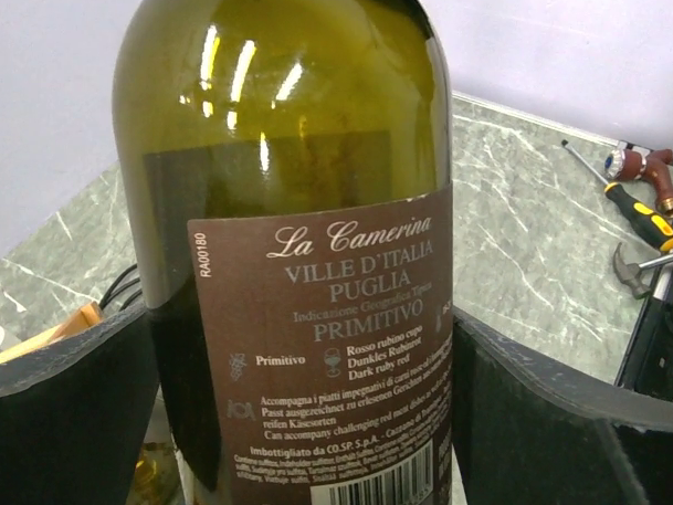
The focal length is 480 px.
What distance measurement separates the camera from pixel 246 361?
0.293ft

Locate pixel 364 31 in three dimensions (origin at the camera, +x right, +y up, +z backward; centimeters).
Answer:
(0.5, 4.1, -8.8)

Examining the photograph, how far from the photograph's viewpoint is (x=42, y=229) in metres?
0.639

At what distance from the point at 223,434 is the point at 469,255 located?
505 mm

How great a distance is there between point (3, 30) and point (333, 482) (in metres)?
0.633

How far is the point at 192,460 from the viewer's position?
0.103 m

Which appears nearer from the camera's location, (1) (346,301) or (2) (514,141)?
(1) (346,301)

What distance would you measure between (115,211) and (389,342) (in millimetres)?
644

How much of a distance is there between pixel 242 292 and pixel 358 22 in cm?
5.4

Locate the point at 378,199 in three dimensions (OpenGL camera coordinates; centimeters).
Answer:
(0.8, 1.0, -8.9)

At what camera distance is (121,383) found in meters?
0.111

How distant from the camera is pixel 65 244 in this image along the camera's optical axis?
0.621 meters

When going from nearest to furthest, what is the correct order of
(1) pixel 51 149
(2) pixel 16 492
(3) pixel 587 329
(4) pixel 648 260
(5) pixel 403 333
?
(2) pixel 16 492 < (5) pixel 403 333 < (3) pixel 587 329 < (4) pixel 648 260 < (1) pixel 51 149

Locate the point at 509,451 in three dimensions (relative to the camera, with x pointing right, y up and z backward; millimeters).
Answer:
(33, -38, -91)

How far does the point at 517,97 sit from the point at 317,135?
0.745m

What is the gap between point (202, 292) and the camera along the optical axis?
0.089 m

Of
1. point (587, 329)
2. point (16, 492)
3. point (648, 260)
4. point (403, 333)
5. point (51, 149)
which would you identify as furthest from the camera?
point (51, 149)

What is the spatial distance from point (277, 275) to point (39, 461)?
52mm

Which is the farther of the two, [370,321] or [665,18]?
[665,18]

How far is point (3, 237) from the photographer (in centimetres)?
61.1

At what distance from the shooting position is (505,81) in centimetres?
72.9

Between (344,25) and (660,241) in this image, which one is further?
(660,241)

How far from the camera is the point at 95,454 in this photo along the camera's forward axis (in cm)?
9.8
